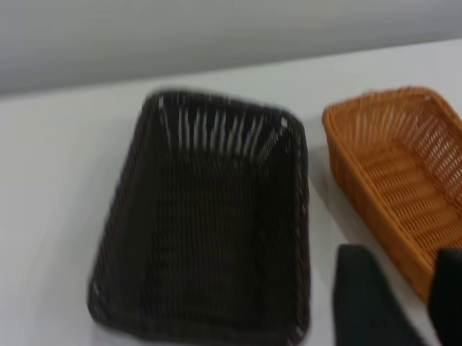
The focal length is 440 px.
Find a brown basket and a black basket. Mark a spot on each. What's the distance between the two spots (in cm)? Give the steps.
Brown basket: at (395, 140), depth ~ 69.4 cm
Black basket: at (203, 263), depth ~ 52.4 cm
Gap in the image plane ~ 32.9 cm
Depth gap = 69.4 - 52.4 = 17.0 cm
Straight-line distance = sqrt(gap in the image plane**2 + depth gap**2) = sqrt(32.9**2 + 17.0**2) = 37.0 cm
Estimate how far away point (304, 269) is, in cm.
44.0
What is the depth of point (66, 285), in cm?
50.6
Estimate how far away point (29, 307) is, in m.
0.49
